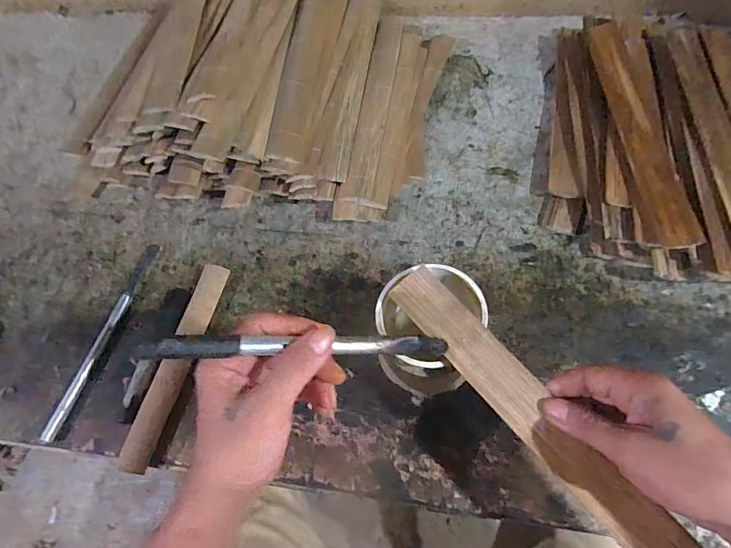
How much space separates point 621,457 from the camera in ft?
0.89

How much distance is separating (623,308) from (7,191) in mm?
833

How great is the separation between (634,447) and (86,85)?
88.5cm

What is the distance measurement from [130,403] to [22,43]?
2.462 feet

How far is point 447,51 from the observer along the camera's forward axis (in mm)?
671

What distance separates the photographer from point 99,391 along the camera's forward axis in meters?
0.46

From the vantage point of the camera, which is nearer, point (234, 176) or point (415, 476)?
point (415, 476)

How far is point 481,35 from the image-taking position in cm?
69.4

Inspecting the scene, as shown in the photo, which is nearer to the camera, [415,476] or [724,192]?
[415,476]

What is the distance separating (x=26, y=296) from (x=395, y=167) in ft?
1.59

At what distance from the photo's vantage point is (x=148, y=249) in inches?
21.50

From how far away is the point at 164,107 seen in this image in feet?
1.62

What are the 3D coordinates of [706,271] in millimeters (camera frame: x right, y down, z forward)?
(350, -3, 436)

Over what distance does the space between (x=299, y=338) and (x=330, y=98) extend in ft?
1.34

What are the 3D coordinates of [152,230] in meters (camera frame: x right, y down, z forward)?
(-0.285, -0.059, 0.567)

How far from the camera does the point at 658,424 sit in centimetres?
26.3

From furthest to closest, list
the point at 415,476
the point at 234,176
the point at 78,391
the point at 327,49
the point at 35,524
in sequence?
the point at 35,524 > the point at 327,49 > the point at 234,176 > the point at 78,391 > the point at 415,476

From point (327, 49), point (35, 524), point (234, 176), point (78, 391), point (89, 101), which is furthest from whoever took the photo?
point (35, 524)

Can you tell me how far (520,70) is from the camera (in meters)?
0.66

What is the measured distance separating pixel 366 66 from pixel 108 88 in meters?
0.41

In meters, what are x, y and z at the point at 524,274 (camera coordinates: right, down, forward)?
(0.189, 0.001, 0.504)

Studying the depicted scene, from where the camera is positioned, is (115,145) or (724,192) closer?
(724,192)

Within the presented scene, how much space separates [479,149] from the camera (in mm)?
595
